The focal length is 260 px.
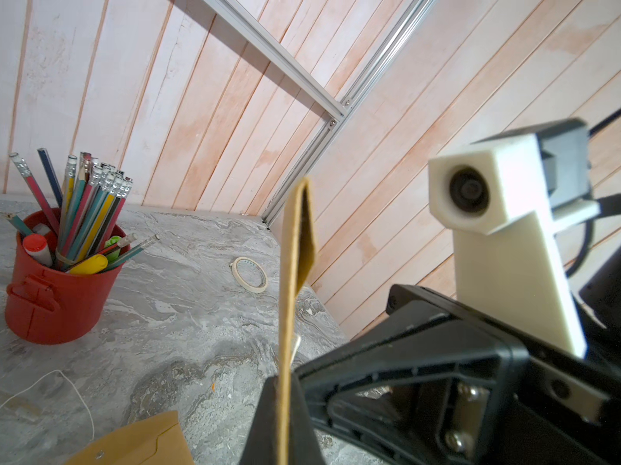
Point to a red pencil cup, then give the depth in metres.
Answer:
(56,290), 0.219 metres

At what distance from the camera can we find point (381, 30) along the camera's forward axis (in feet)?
2.180

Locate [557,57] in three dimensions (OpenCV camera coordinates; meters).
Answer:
(0.468, -0.316, 0.568)

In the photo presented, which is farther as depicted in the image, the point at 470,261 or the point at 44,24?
the point at 44,24

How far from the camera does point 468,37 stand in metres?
0.631

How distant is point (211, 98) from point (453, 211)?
51.1 cm

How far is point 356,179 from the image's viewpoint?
2.472ft

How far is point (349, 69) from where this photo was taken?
2.244 ft

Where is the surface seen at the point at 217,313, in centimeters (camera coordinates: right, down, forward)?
(-16.8, 13.6, 44.7)

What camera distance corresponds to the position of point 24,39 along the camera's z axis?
280 mm

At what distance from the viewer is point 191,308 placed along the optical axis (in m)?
0.417

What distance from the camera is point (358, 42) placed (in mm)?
644

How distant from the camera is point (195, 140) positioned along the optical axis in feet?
1.722

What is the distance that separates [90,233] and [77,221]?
1.6 centimetres

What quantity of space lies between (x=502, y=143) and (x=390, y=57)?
28.27 inches

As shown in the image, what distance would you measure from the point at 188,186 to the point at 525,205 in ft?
2.002

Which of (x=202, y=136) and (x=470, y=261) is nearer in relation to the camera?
(x=470, y=261)

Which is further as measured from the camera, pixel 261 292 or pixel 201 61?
pixel 261 292
